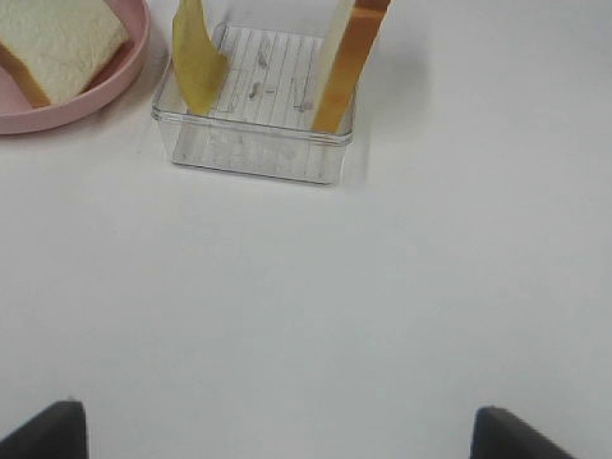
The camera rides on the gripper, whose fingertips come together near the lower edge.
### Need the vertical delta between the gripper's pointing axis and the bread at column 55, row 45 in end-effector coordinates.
6.8 cm up

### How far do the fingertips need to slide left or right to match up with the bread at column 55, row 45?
15.9 cm to the left

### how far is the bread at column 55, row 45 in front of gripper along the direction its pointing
About 40.5 cm

